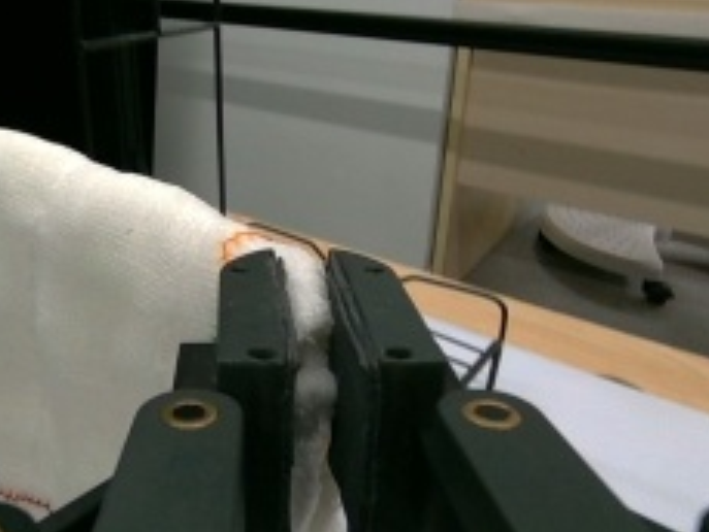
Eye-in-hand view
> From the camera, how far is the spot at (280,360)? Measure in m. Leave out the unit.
0.08
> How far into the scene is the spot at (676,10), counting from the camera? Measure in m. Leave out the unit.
1.22
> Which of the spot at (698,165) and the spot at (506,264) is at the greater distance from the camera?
spot at (506,264)
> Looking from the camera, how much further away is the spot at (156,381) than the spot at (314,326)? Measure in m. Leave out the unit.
0.04
